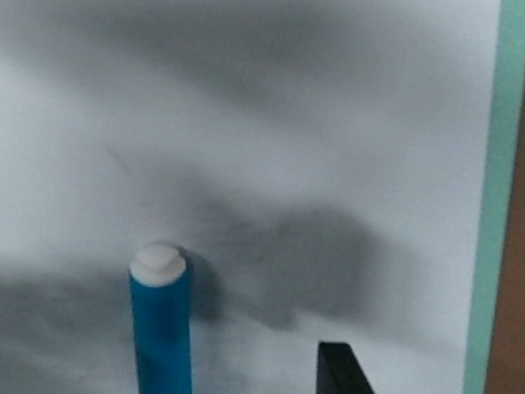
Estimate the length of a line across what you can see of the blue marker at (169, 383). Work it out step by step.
True size ≈ 1.5 cm
Opposite edges: (138, 385), (190, 383)
Size in the image = √((190 − 138)² + (385 − 383)²) = 52 px
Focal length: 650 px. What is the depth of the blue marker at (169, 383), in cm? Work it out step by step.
Depth = focal length × true size ÷ size in the image = 650 × 1.5 ÷ 52 = 18.8 cm
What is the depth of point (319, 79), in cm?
16.3
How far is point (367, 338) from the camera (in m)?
0.184
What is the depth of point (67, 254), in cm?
18.3
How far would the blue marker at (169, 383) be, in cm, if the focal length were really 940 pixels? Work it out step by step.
Depth = focal length × true size ÷ size in the image = 940 × 1.5 ÷ 52 = 27.1 cm
